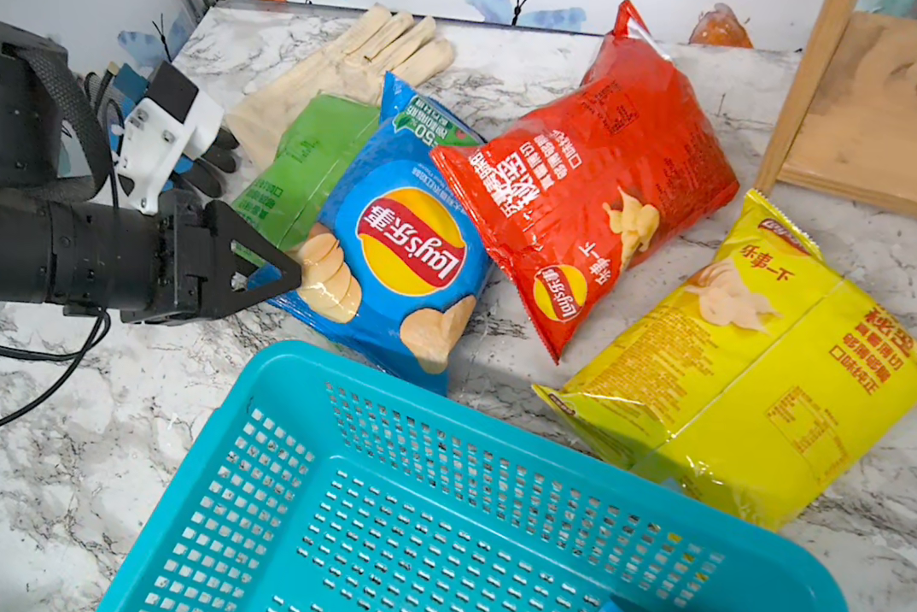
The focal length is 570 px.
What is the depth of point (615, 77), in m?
0.407
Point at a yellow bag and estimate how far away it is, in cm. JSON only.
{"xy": [760, 379], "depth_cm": 34.1}
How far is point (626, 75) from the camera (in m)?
0.407
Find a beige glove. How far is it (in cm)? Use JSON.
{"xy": [384, 44], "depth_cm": 63.7}
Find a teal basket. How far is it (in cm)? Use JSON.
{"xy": [373, 564], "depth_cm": 41.8}
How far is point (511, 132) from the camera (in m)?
0.400
